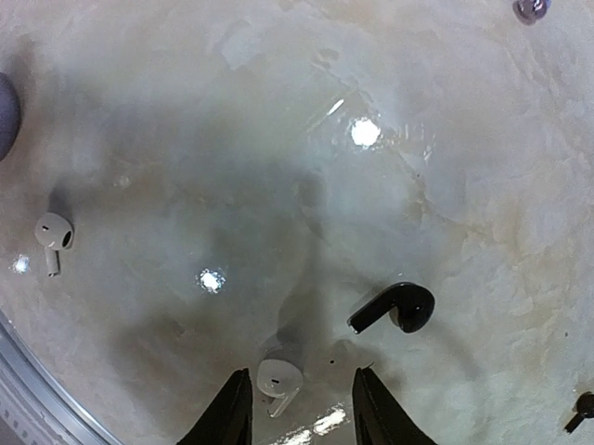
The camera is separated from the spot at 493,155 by 10 centimeters.
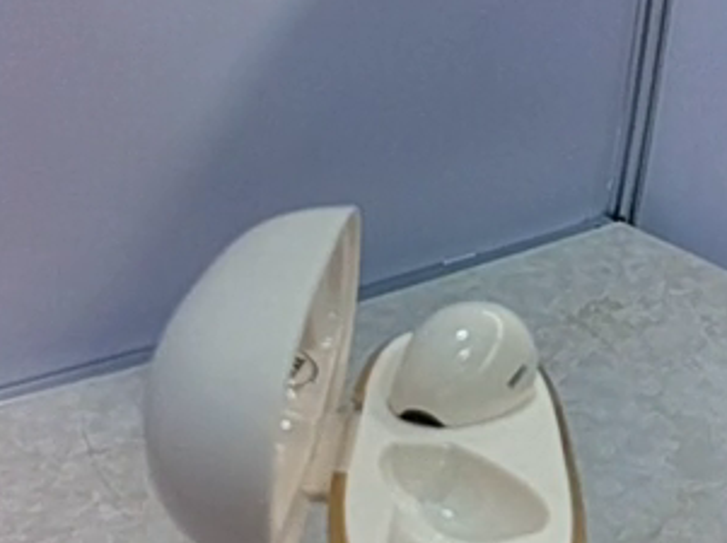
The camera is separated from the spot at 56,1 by 53 centimeters.
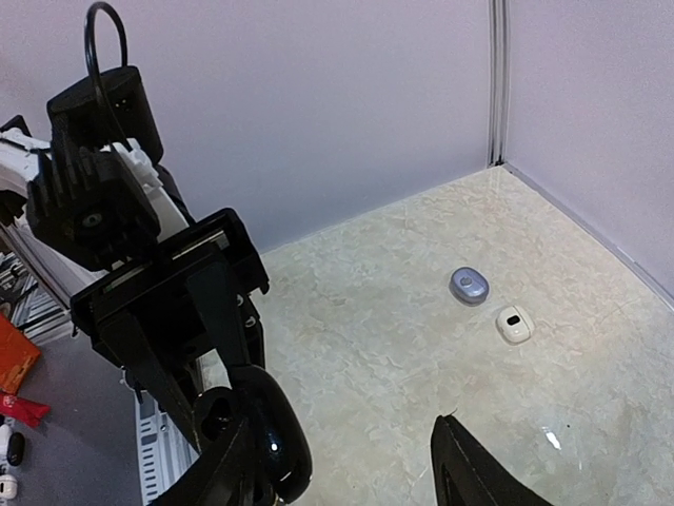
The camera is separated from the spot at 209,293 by 15 centimeters.
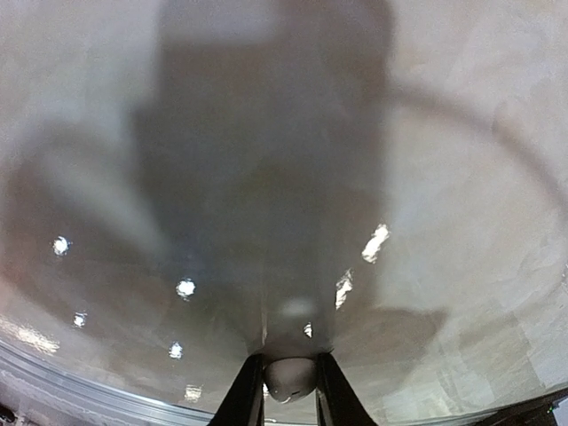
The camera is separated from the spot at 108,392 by 12 centimeters.
